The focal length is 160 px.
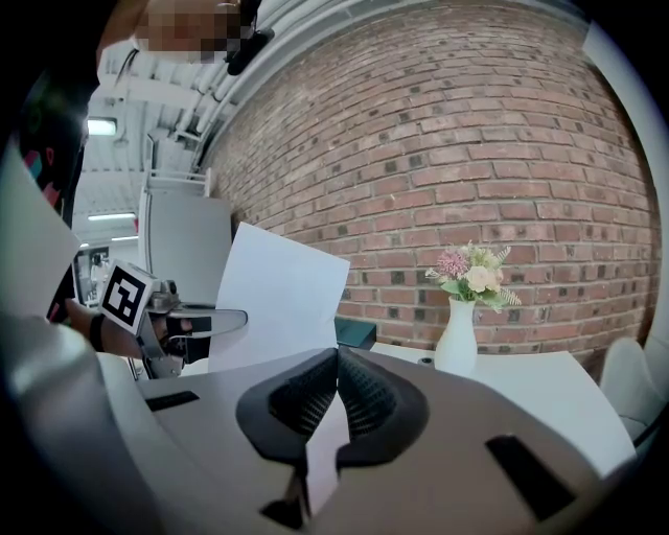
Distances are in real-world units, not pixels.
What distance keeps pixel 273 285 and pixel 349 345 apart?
0.997 ft

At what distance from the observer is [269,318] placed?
0.228m

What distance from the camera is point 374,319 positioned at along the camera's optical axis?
548mm

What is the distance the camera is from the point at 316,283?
0.833 feet

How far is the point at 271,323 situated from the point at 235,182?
127.8cm

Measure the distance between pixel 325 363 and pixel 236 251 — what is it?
8.19 inches

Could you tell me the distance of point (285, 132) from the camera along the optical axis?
68.5 cm

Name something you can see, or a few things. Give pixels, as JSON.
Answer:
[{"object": "pale strip", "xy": [322, 461]}]

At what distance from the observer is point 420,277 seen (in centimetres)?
45.0

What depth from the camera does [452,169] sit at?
357 millimetres

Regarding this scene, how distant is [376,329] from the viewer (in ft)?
1.794

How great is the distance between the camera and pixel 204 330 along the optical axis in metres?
0.159

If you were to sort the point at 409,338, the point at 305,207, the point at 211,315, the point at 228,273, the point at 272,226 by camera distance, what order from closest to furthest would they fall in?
the point at 211,315 < the point at 228,273 < the point at 409,338 < the point at 305,207 < the point at 272,226

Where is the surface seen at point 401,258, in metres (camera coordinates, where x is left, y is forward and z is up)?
(-0.207, 0.475, 0.031)

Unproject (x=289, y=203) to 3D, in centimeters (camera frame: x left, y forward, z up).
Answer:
(22.6, 71.2, 31.4)

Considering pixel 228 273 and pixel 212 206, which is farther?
pixel 212 206

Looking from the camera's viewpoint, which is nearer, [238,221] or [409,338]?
[409,338]

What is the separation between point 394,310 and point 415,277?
13.4 cm
